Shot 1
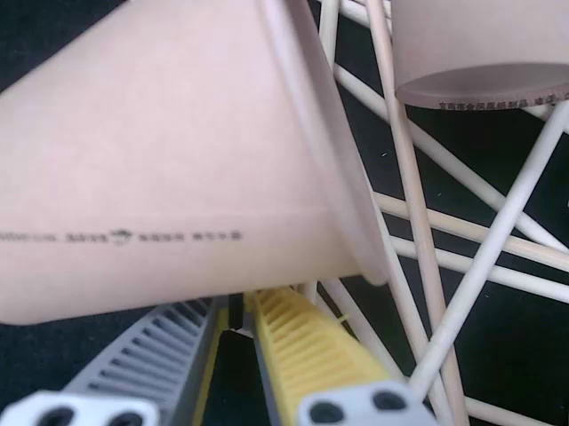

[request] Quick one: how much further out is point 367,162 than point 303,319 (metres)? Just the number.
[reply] 0.046
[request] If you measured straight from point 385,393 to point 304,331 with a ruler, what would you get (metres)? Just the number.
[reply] 0.023
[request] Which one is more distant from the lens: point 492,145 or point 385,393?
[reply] point 492,145
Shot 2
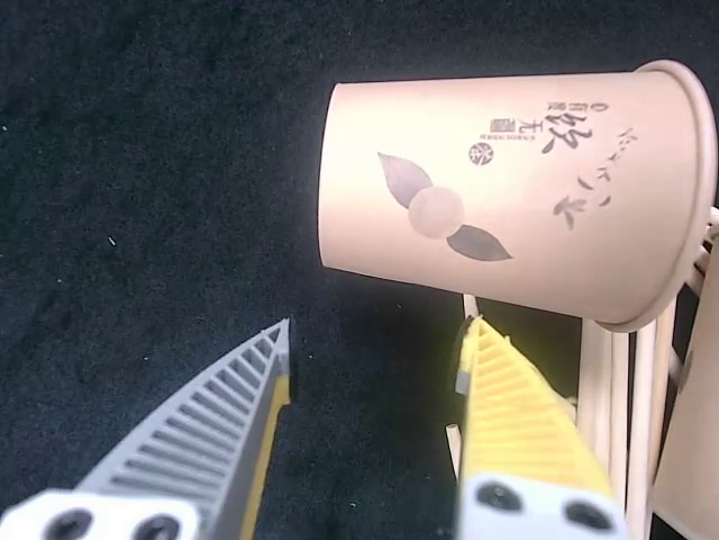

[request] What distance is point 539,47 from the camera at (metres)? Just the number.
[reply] 0.186
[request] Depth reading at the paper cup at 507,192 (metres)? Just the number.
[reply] 0.116
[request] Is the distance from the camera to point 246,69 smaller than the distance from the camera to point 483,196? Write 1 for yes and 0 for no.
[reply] 0
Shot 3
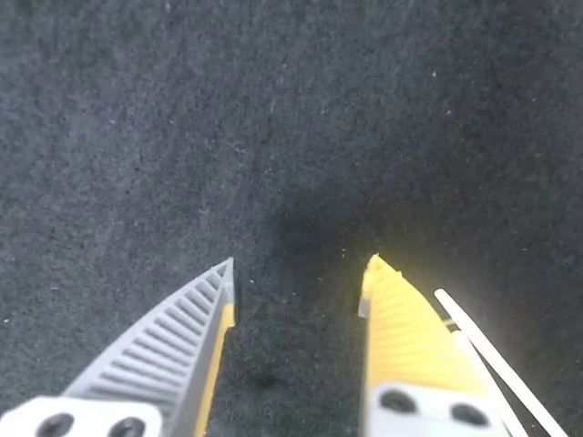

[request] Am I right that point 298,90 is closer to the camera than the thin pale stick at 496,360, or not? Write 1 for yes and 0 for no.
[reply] 1
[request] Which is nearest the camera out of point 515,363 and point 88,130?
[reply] point 88,130
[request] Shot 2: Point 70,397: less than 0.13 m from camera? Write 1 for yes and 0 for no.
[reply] 0
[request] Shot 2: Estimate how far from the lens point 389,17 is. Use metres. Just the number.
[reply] 0.186
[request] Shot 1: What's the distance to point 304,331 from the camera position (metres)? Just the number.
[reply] 0.092
